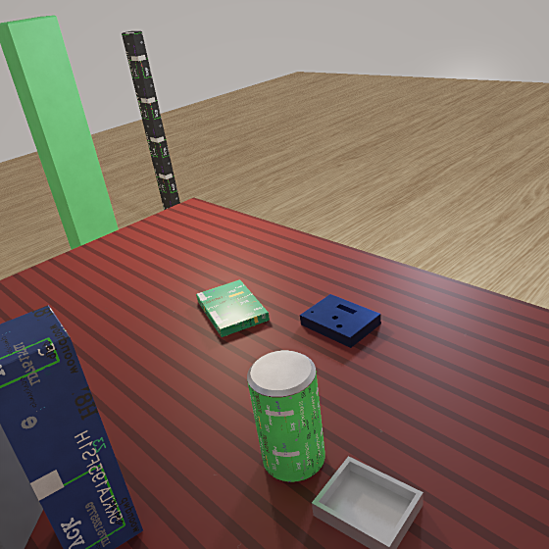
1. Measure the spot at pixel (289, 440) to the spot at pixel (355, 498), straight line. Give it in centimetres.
8 cm
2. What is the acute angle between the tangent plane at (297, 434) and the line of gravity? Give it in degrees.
0 deg
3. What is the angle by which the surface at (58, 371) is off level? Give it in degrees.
90 deg
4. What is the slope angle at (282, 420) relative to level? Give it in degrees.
90 deg
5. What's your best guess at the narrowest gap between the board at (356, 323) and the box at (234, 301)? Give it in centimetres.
5 cm
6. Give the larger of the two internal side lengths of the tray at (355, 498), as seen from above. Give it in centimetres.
7 cm
